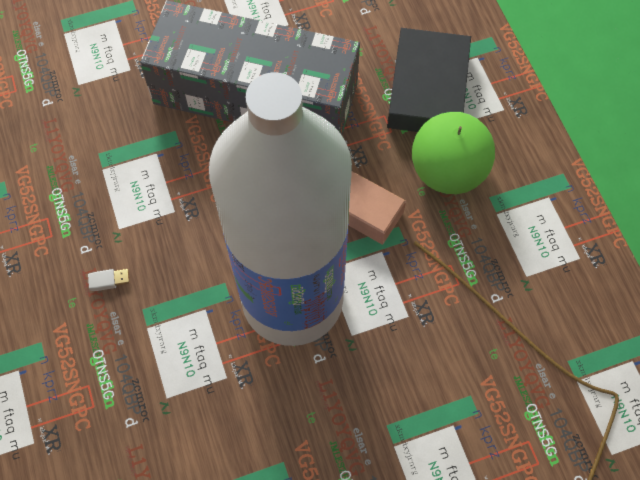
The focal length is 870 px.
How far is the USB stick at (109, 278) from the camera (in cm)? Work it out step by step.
True size ≈ 3.4 cm
Edges: (89, 282), (128, 276)
Size in pixels = √((128 - 89)² + (282 - 276)²) = 39 px
Distance from the camera = focal length · true size / size in pixels = 870 · 3.4 / 39 = 75.8 cm
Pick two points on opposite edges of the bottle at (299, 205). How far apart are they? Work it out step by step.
True size ≈ 8.6 cm
Edges: (221, 225), (349, 193)
Size in pixels = √((349 - 221)² + (225 - 193)²) = 132 px
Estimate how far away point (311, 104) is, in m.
0.751
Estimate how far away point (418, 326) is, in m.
0.735
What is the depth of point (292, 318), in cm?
66.3
